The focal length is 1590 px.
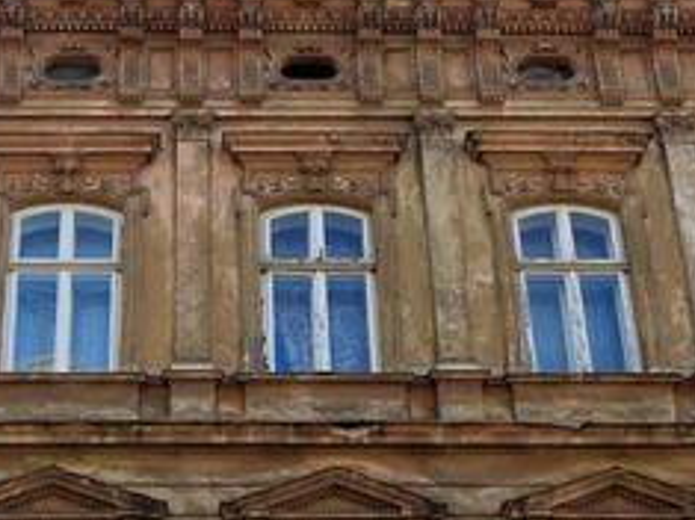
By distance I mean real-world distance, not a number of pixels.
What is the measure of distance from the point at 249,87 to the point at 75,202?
2050 millimetres

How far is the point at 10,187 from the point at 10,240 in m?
0.57

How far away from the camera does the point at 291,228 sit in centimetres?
1482

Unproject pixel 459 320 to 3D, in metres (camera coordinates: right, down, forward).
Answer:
(0.97, 0.53, 14.01)

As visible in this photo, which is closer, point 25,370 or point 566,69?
point 25,370

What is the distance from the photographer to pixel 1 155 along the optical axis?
14.7 metres

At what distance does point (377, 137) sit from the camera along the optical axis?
15.2 meters

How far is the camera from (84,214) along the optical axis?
578 inches

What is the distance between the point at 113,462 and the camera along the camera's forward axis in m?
12.9

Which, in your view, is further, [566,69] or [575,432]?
[566,69]

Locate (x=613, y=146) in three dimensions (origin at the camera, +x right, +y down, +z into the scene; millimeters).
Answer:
(2474, -1055, 15309)

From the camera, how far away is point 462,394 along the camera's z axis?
44.6 ft

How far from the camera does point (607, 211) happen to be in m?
15.2

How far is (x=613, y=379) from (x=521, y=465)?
1205mm

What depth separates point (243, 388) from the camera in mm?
13485

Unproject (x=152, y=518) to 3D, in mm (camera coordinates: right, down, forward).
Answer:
(-1561, 2075, 12566)

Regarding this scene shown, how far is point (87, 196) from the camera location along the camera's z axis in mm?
14671

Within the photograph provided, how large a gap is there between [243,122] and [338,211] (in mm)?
1251

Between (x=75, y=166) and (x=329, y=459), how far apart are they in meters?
3.85

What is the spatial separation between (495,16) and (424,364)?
3.94m
